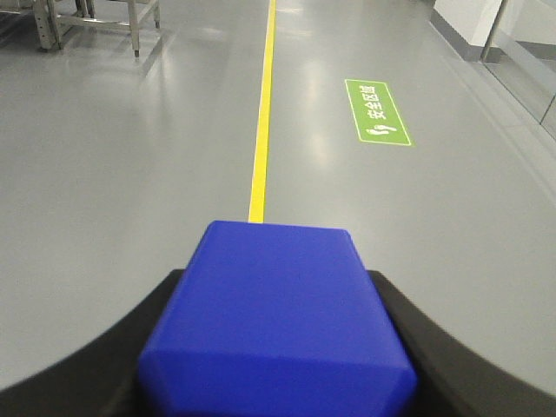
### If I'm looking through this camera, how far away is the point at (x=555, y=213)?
approx. 1.83 metres

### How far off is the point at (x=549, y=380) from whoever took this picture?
approx. 1.20 metres

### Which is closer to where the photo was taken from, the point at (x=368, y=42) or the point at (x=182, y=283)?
the point at (x=182, y=283)

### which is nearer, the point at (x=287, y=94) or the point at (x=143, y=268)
the point at (x=143, y=268)

